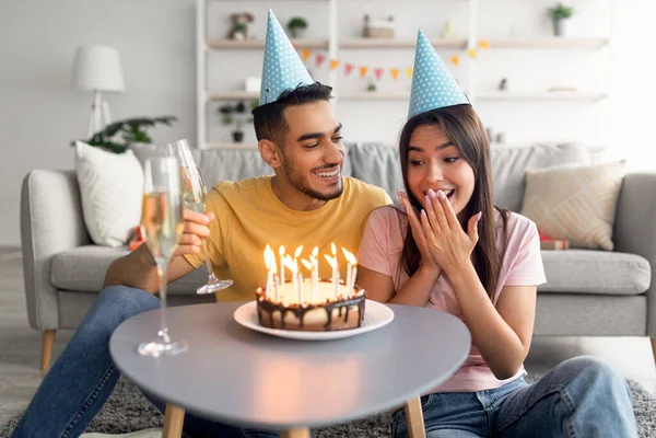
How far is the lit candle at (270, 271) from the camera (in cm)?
100.0
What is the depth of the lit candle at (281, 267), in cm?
105.3
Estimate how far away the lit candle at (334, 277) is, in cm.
98.4
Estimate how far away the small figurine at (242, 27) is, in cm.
530.9
